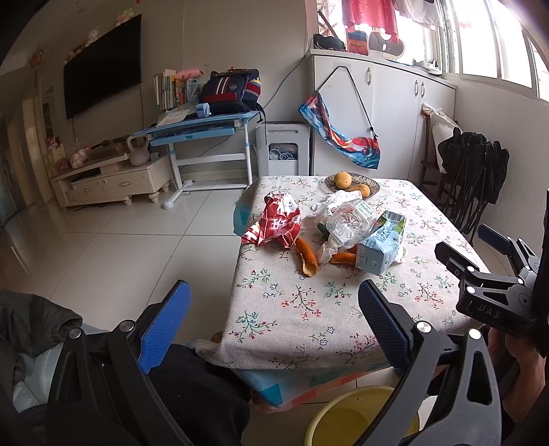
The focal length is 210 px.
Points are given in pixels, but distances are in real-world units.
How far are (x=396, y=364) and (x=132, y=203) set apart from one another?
1.89 m

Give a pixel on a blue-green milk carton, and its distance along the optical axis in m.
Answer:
[379, 245], 0.260 m

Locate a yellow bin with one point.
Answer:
(360, 417)

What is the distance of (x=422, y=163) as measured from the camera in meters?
1.26

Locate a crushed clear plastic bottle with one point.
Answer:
(348, 221)

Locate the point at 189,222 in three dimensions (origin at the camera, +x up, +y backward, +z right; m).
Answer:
(0.005, -1.227, -0.511)

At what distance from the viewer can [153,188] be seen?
1.38 meters

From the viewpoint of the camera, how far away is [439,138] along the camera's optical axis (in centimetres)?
104.3

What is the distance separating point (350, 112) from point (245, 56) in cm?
85.0

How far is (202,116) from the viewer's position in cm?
100.5

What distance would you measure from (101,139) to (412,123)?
2740 millimetres

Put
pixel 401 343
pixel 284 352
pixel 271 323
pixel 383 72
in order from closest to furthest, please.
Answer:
pixel 401 343
pixel 284 352
pixel 271 323
pixel 383 72

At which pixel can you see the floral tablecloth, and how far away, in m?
(302, 308), 0.257 m

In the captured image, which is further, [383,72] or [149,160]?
[149,160]

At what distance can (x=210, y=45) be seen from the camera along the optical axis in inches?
43.42

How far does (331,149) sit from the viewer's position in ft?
4.39

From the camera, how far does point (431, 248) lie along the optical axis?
0.33 m

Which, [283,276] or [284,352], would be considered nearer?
[284,352]

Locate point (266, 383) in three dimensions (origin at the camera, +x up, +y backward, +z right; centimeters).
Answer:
(-22.4, -23.4, -0.9)

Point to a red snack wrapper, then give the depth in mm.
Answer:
[274, 223], 388 mm

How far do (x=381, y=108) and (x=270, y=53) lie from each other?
0.87m

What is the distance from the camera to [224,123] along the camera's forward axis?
1084 millimetres
